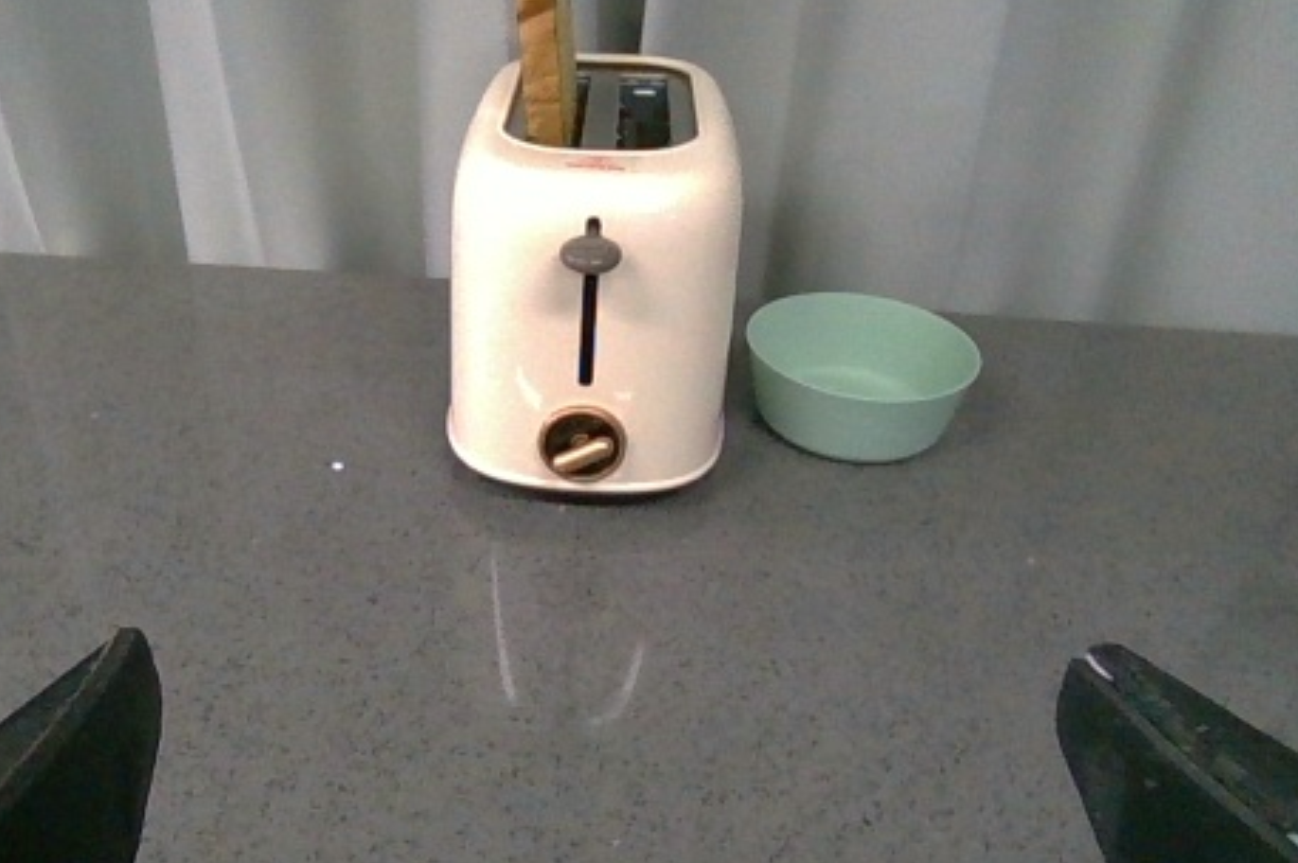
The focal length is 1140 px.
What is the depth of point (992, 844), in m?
0.377
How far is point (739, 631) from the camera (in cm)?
47.0
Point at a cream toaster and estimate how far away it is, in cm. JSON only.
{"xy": [597, 245], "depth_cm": 45.0}
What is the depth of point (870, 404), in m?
0.549
